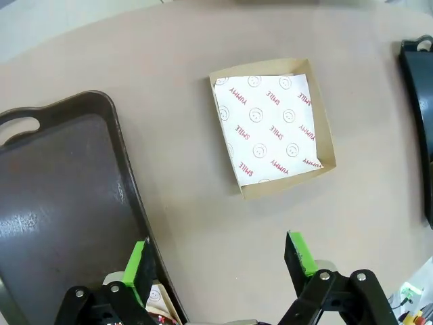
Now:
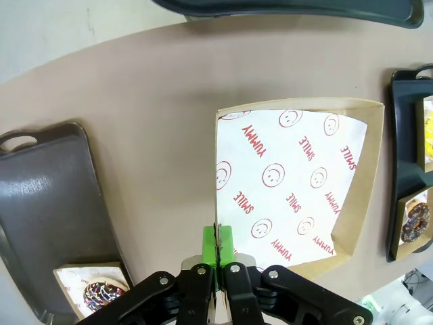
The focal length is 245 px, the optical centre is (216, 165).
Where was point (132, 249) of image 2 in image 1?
[175, 260]
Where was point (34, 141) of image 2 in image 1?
[35, 127]
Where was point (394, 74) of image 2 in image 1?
[402, 44]
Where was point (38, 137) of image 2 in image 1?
[42, 119]
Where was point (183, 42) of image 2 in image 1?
[218, 10]
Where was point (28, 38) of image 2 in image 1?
[32, 16]
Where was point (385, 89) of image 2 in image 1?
[396, 57]
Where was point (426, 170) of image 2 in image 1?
out of view
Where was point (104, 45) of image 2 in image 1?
[129, 12]
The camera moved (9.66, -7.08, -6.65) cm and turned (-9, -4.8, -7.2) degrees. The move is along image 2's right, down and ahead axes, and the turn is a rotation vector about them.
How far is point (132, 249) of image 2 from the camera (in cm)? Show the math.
Same point in image 1: (175, 260)
Lens distortion: too large to triangulate
Depth by eye ≈ 36.1 cm
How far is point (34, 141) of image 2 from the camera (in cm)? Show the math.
Same point in image 1: (35, 127)
Lens distortion: too large to triangulate
Depth by eye ≈ 30.6 cm
